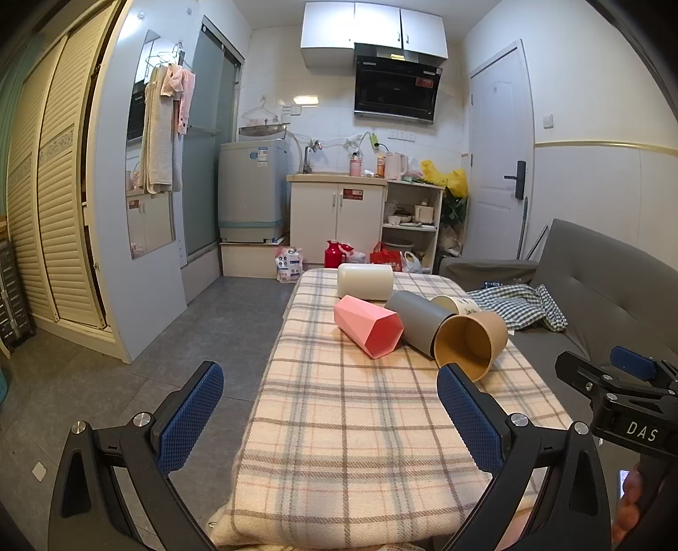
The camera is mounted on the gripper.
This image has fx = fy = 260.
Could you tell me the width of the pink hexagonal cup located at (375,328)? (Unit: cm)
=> Approx. 5.9 cm.
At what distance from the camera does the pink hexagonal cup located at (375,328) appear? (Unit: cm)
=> Approx. 32.3 cm.
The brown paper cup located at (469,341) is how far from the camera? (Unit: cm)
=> Approx. 34.7 cm.
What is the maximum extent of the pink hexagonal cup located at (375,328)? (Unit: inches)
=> Approx. 4.1 in.
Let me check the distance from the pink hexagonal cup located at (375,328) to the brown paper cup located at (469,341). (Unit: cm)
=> Approx. 15.7 cm.
